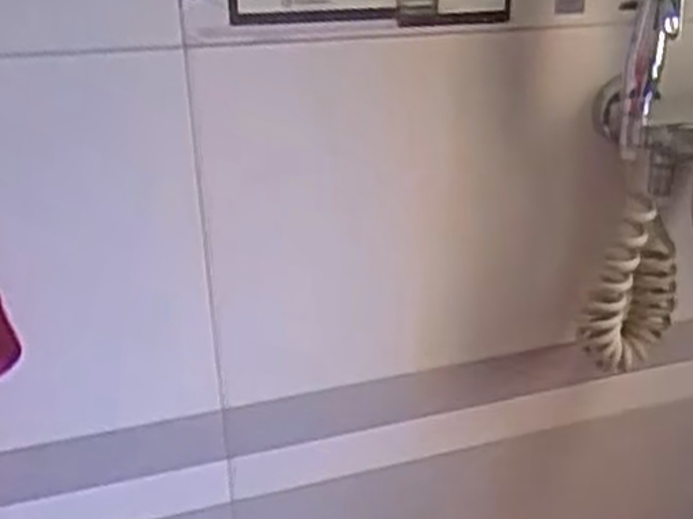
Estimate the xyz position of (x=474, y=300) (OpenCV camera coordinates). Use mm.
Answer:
(111, 35, 882)

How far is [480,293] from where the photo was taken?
878 mm

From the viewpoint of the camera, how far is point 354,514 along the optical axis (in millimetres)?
945

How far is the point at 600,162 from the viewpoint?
0.823m

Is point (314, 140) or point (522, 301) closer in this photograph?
point (314, 140)

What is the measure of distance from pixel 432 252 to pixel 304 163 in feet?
0.442

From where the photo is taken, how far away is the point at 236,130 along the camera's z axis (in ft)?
2.552

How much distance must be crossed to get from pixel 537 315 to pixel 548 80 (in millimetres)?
210

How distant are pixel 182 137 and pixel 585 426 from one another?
48.5 centimetres

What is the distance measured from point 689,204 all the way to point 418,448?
0.331 m

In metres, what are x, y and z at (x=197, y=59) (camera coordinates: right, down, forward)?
(-0.098, -0.136, 0.739)

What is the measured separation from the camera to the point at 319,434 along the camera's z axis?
89.8 cm

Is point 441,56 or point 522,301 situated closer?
point 441,56

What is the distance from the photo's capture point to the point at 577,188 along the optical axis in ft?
2.735

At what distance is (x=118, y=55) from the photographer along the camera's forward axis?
746mm

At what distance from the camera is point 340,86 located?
77.3 centimetres

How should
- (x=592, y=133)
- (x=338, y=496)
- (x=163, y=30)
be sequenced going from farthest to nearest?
(x=338, y=496) → (x=592, y=133) → (x=163, y=30)

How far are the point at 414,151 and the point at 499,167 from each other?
0.072m

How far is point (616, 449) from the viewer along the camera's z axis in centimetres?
102.4

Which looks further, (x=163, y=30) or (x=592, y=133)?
(x=592, y=133)

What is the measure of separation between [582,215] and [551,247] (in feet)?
0.127

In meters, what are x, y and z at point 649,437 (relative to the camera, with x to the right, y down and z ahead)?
(0.317, 0.188, 1.037)

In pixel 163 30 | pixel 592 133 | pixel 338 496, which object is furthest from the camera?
pixel 338 496
